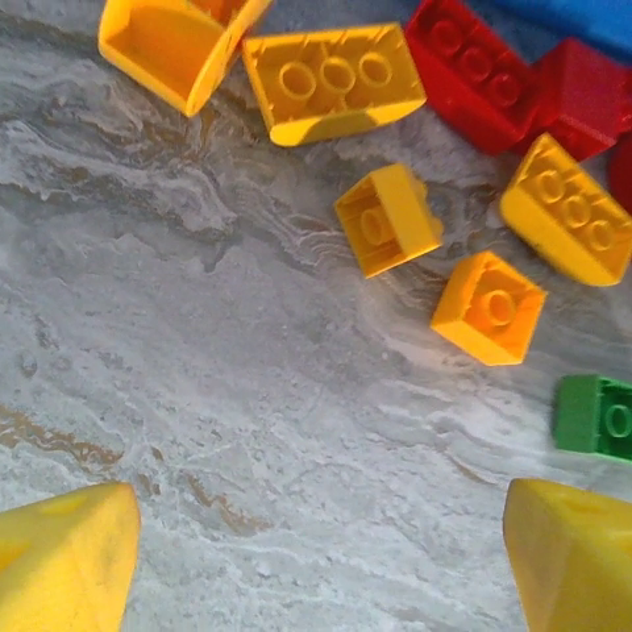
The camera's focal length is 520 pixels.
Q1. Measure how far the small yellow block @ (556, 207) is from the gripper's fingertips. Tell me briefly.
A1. The small yellow block @ (556, 207) is 7 in away.

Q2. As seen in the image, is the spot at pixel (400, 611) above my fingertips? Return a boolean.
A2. False.

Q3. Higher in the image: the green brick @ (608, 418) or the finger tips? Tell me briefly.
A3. In the image, the green brick @ (608, 418) appears higher than the finger tips.

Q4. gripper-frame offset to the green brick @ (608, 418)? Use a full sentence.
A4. The gripper should go 5 in right, 2 in down and 4 in forward.

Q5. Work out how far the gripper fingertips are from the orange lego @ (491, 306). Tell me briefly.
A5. 5 in away.

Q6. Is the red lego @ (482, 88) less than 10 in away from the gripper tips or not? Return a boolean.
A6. True

